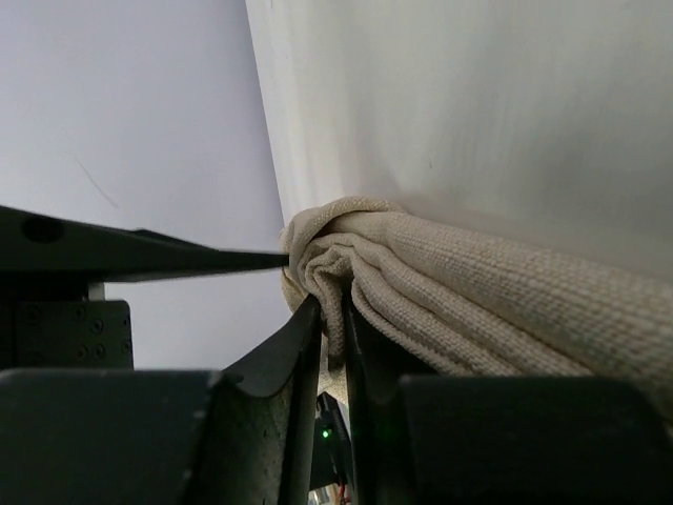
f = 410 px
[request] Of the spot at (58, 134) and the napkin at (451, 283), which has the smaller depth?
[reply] the napkin at (451, 283)
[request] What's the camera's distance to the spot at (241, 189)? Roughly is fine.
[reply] about 57 centimeters
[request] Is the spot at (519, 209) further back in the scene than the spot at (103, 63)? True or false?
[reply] false
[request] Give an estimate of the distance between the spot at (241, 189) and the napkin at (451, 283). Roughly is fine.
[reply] about 52 centimeters
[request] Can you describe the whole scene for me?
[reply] A dark gripper is seen up close, with its fingers pinching a folded piece of beige woven fabric. The fabric stretches off to the right in front of a plain, pale surface. Another dark, pointed part reaches in from the left, and a small green light glows near the bottom.
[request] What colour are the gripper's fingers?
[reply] Black
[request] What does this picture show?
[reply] It shows a close-up of a black gripper holding a bunched-up piece of beige cloth against a plain, pale background.
